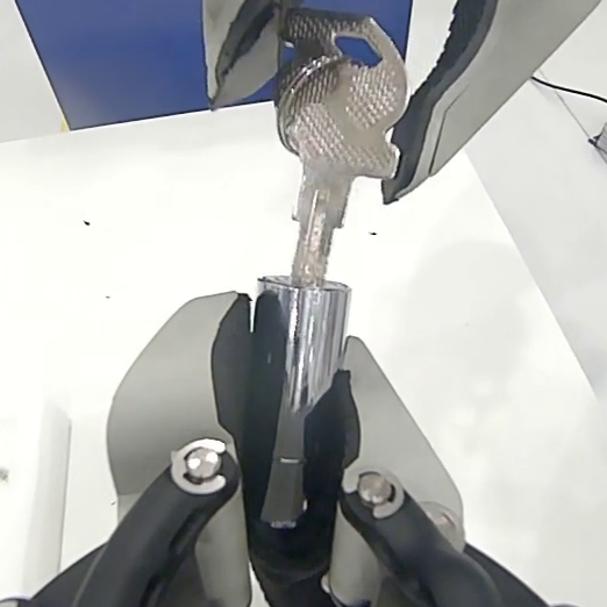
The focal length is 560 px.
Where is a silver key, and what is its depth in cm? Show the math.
Location: (340, 106)
Opposite edges: (287, 147), (394, 147)
Size in the image = 394 - 287 = 107 px
Real size ≈ 2.0 cm
Distance = focal length * real size / size in the image = 560 * 2.0 / 107 = 10.5 cm
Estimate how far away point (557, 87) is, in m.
1.569
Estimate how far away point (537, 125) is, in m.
1.482
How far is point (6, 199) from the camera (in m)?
0.524
